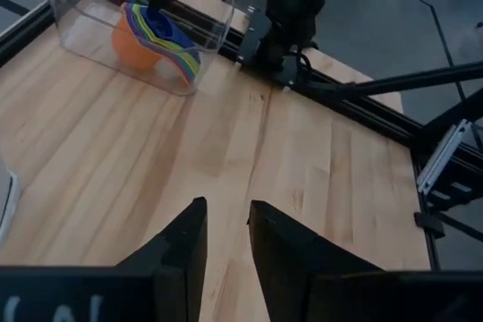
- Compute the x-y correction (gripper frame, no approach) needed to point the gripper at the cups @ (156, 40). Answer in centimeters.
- Move the gripper 8.4 cm to the left and 8.1 cm up.
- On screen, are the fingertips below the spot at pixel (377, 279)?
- No.
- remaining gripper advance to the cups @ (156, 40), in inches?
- Estimated 14.3 in.
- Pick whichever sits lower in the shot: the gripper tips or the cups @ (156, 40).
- In the shot, the gripper tips appear lower than the cups @ (156, 40).
